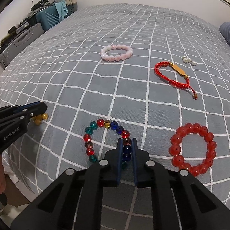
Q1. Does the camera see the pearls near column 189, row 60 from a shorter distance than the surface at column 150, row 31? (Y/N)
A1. Y

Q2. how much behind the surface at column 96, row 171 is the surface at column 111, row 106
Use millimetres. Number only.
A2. 85

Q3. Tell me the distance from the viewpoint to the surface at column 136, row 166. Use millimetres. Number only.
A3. 73

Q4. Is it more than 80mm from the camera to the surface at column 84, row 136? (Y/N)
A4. Y

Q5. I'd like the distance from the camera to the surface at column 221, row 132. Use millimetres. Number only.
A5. 107

